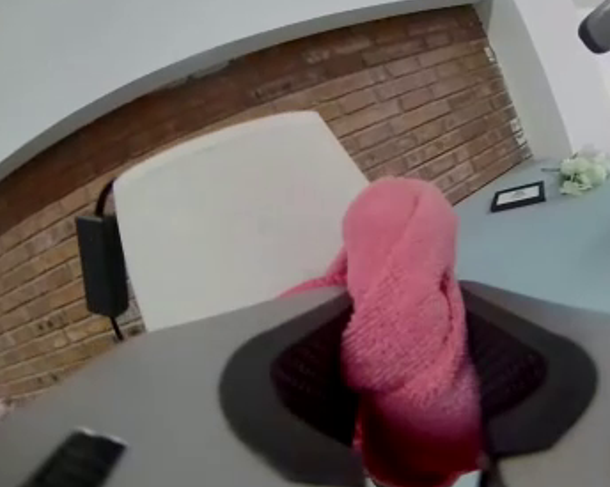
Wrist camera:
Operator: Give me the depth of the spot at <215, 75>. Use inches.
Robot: About 25.3 inches
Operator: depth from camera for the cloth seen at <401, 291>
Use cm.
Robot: About 9.2 centimeters
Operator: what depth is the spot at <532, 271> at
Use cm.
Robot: About 35.7 centimeters
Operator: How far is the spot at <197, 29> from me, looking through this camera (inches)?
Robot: About 19.7 inches
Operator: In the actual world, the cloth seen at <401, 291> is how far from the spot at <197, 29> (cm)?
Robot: About 70.5 centimeters
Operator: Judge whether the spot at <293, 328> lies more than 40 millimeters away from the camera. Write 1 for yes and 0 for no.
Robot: 1
